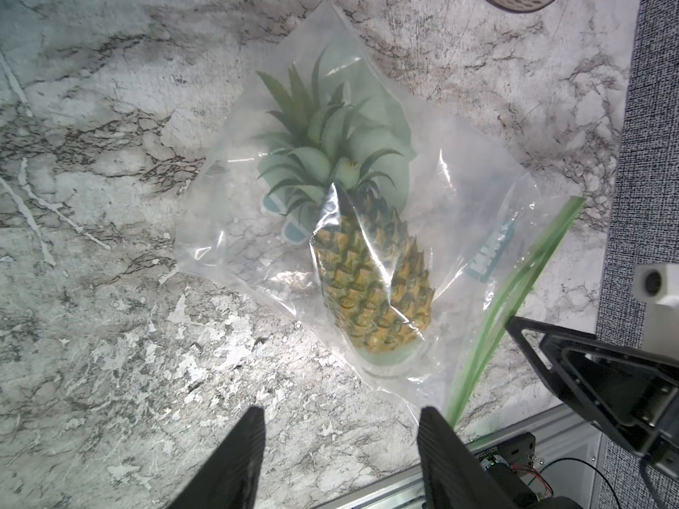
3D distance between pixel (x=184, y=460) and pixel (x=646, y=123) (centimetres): 74
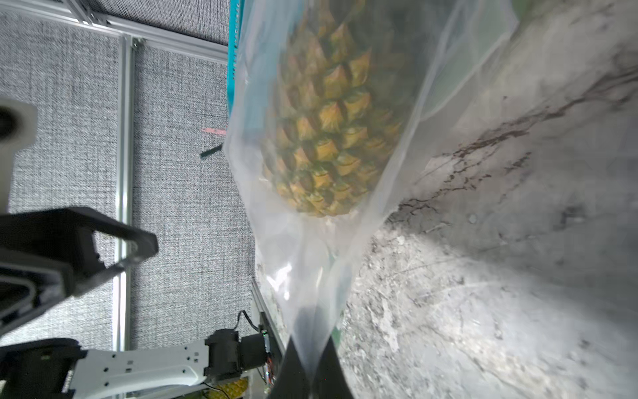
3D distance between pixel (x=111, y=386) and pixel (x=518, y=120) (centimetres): 57
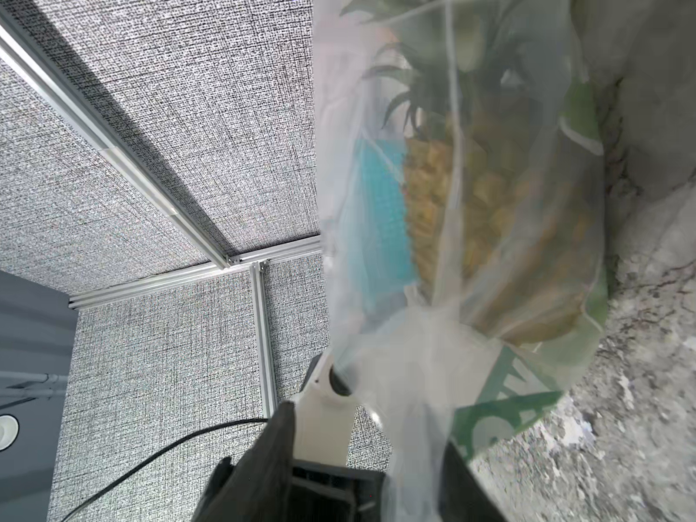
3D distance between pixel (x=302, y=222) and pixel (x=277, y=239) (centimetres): 11
